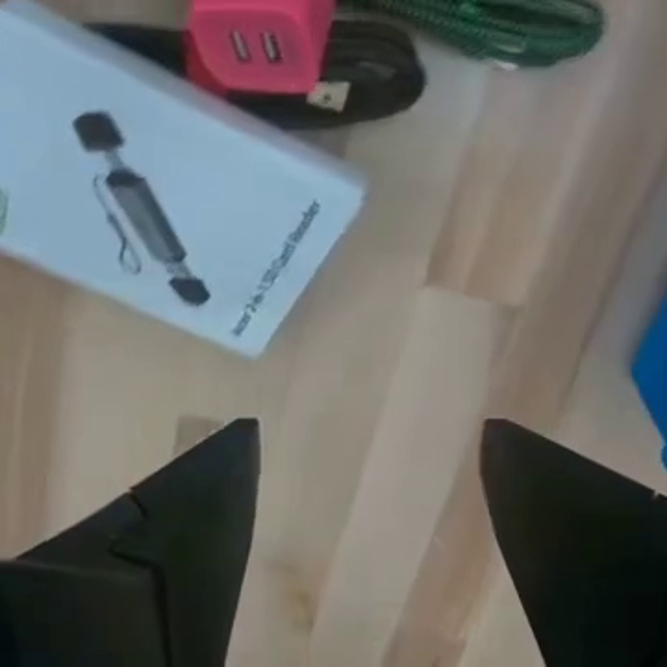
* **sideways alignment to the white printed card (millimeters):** 59 to the left
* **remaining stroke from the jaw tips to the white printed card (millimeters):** 99
